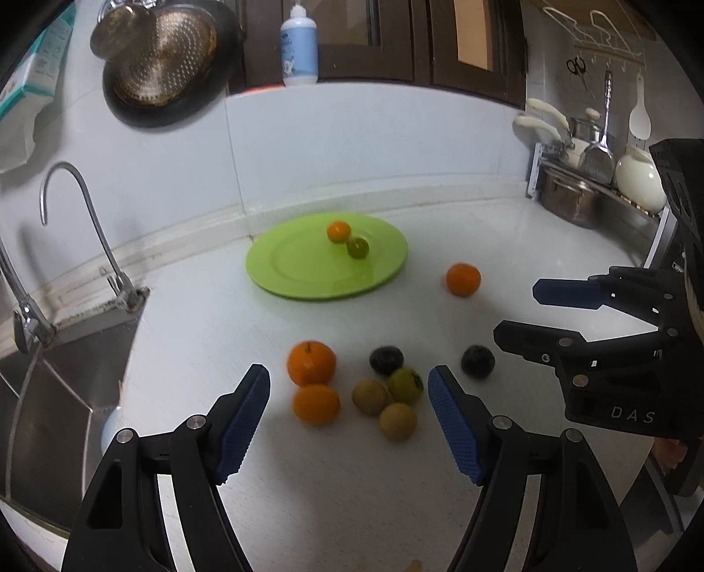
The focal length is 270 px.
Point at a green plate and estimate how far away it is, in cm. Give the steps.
Pixel: (299, 268)
Edge pixels: (245, 264), (407, 248)
Apparent size = √((407 − 245)² + (264 − 248)²) = 163 px
Real size ≈ 21.2 cm
Distance = focal length × real size ÷ apparent size = 270 × 21.2 ÷ 163 = 35.1 cm
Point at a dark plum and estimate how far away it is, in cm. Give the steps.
Pixel: (386, 360)
Edge pixels: (373, 369), (400, 350)
Apparent size = √((400 − 373)² + (369 − 350)²) = 33 px
Real size ≈ 2.7 cm
Distance = focal length × real size ÷ apparent size = 270 × 2.7 ÷ 33 = 22.1 cm
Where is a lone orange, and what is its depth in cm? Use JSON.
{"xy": [463, 279], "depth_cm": 28.0}
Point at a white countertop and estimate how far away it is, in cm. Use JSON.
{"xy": [307, 492], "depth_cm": 14.8}
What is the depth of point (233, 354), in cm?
24.4
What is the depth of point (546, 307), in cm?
27.3
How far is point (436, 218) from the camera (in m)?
0.460
